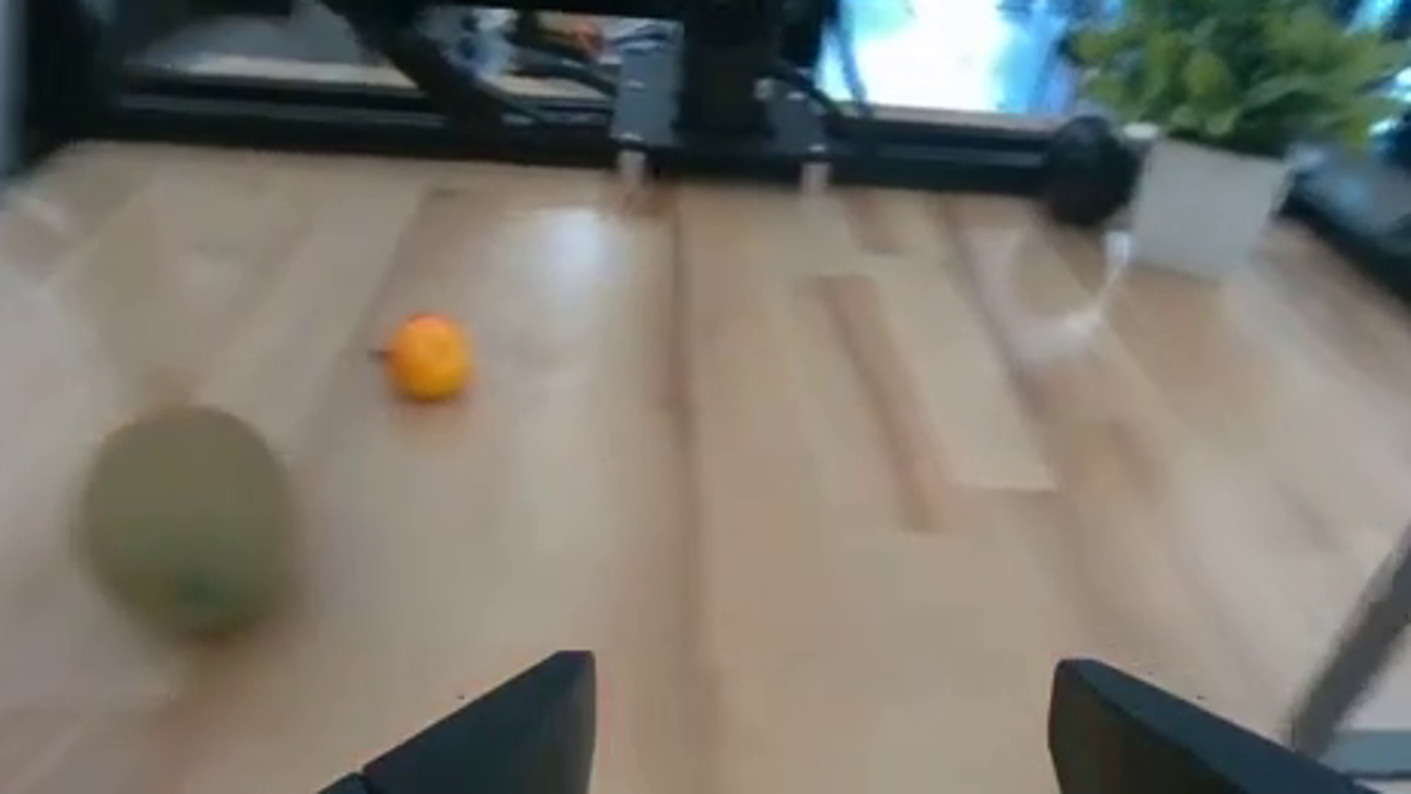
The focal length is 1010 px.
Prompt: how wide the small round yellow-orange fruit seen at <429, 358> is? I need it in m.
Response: 0.030 m

